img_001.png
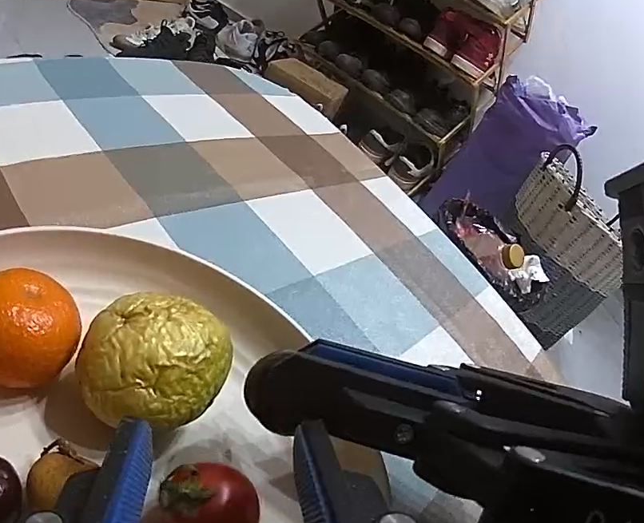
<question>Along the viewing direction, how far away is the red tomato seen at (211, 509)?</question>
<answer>About 5.2 inches.</answer>
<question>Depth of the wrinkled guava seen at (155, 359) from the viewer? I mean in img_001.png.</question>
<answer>About 6.0 inches.</answer>
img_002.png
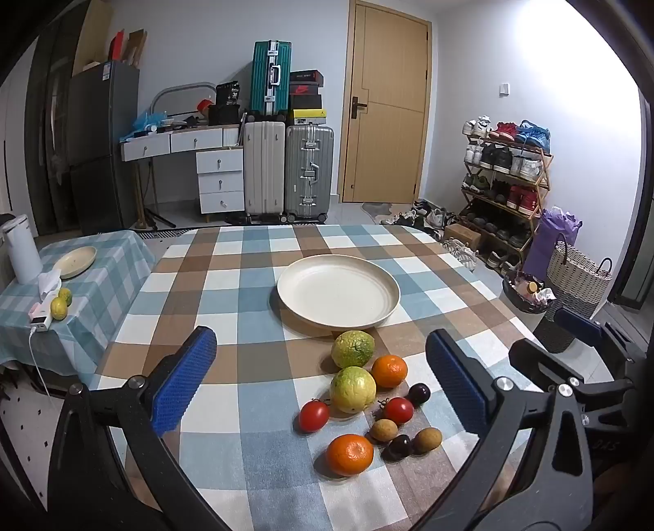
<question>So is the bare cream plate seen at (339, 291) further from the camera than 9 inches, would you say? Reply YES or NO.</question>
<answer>YES.</answer>
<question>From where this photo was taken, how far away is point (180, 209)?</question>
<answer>About 90.7 inches.</answer>
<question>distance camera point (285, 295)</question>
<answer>About 17.5 inches.</answer>
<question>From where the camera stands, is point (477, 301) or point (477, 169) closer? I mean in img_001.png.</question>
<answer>Point (477, 301).</answer>
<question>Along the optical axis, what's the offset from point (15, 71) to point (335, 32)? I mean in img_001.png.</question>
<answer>About 63.9 inches.</answer>
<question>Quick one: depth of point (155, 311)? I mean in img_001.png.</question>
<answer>About 6.4 inches.</answer>
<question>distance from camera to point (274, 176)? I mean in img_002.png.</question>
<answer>About 78.1 inches.</answer>
